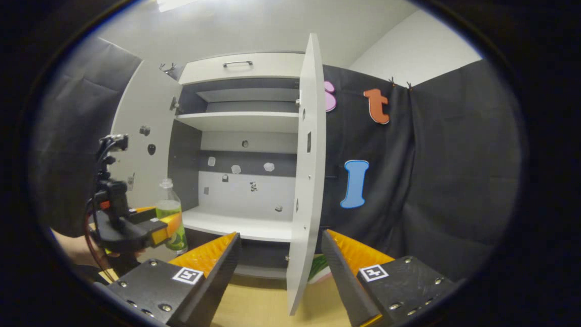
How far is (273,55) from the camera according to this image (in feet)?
1.718

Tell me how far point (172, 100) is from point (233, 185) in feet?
1.726

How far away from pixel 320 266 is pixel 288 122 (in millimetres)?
754

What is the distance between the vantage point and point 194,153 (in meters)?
0.687

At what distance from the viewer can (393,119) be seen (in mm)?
931

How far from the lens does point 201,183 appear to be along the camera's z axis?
2.424 ft

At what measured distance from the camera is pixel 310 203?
0.261m

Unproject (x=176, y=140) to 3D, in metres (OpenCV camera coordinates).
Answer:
(-0.457, -0.110, 0.533)

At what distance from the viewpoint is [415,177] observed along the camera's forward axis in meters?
0.882

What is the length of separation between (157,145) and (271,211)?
61.6 cm

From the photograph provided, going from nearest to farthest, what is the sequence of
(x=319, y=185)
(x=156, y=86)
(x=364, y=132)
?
(x=319, y=185) → (x=156, y=86) → (x=364, y=132)

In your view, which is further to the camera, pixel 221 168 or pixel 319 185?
pixel 221 168

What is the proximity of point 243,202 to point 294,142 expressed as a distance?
0.421m

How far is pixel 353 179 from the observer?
0.922 m

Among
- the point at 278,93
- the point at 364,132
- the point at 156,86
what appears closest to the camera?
the point at 156,86

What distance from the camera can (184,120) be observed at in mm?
531

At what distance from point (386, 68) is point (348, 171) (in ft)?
4.768

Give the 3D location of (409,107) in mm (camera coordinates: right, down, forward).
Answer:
(894, -473, 911)

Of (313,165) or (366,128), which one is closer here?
(313,165)

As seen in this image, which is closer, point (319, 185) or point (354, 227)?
point (319, 185)

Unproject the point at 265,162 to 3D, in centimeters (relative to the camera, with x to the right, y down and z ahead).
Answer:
(-11.9, -0.3, 77.5)

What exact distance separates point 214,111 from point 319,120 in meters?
0.732

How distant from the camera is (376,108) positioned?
921 mm
